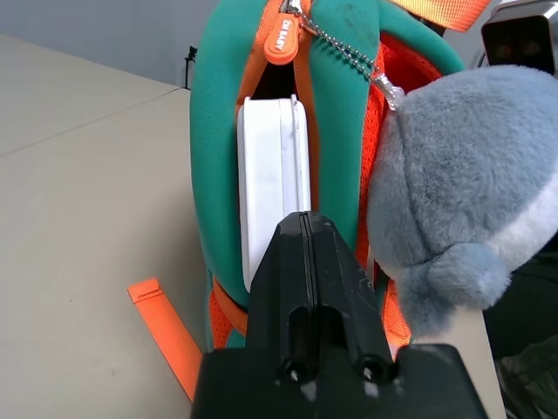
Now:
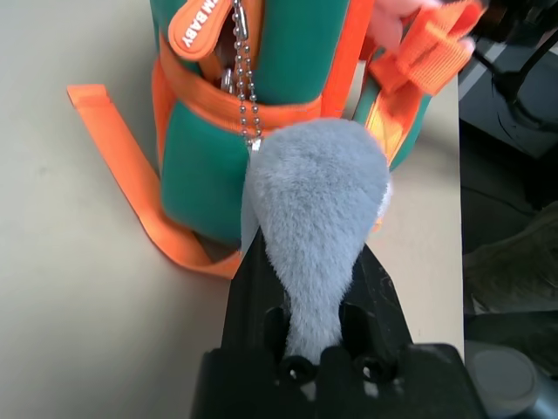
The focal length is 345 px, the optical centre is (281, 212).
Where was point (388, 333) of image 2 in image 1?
on the gripper
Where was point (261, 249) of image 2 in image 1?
on the gripper
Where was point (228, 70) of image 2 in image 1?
hidden
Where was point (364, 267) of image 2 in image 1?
on the gripper
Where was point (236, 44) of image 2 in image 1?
hidden
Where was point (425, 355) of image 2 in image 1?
on the gripper
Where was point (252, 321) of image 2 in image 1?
on the gripper
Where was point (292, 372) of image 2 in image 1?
on the gripper
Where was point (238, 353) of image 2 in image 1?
on the gripper
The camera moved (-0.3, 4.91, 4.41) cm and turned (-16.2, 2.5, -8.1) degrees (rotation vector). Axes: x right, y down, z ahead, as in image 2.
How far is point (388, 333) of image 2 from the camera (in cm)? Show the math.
Match in image 1: it moves with the camera, so can't triangulate
Depth: about 7.3 cm
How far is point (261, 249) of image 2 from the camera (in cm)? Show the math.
Match in image 1: it moves with the camera, so can't triangulate
Depth: about 9.5 cm
